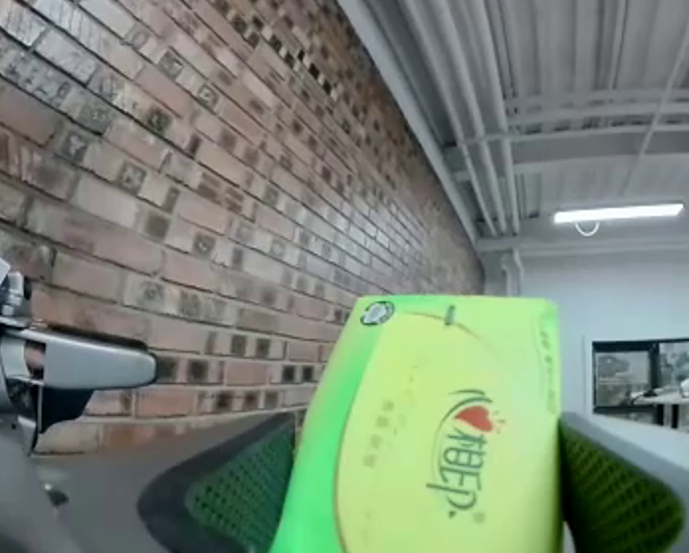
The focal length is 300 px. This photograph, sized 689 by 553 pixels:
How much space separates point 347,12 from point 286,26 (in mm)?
450

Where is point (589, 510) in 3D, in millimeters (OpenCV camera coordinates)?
(72, 77, 60)

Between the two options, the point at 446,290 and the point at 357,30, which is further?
the point at 446,290

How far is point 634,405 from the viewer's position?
7.069 feet

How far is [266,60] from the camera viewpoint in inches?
28.09

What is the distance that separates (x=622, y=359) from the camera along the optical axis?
92.03 inches

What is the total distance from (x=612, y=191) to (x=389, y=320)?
3.325m

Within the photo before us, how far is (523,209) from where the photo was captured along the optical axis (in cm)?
293.0

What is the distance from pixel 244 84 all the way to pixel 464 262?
94.36 inches

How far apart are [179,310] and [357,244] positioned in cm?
66.8

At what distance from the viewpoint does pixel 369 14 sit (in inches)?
50.43

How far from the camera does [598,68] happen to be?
1.192 meters

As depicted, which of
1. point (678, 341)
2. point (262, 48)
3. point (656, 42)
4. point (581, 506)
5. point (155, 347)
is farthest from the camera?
point (678, 341)

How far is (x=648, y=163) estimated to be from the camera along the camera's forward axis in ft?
5.166

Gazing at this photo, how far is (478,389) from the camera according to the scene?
93 mm

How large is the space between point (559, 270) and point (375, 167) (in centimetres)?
297.6

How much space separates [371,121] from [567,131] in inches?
59.11

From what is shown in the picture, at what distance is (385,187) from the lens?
50.86 inches

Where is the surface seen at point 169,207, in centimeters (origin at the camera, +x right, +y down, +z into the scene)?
(-33.5, -12.7, 54.7)

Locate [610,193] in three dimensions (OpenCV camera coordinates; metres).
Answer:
(2.569, -0.843, 2.124)

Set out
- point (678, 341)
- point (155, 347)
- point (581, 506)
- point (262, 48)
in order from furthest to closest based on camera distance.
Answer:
point (678, 341), point (262, 48), point (155, 347), point (581, 506)

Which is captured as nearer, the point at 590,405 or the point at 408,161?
the point at 408,161
